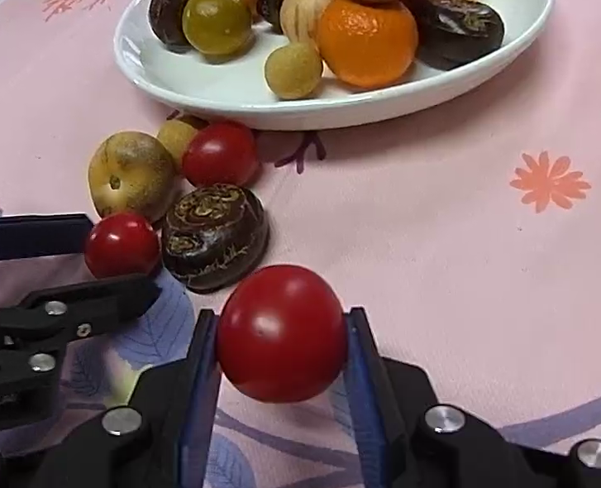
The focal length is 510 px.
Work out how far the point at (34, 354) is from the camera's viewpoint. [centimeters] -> 12.1 cm.
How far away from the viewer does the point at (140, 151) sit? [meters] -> 0.198 m.
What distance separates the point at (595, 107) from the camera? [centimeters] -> 20.5 cm.
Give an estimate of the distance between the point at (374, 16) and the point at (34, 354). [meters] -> 0.184 m.
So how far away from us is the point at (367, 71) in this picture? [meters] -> 0.213 m.
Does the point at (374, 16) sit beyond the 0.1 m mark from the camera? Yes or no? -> Yes.
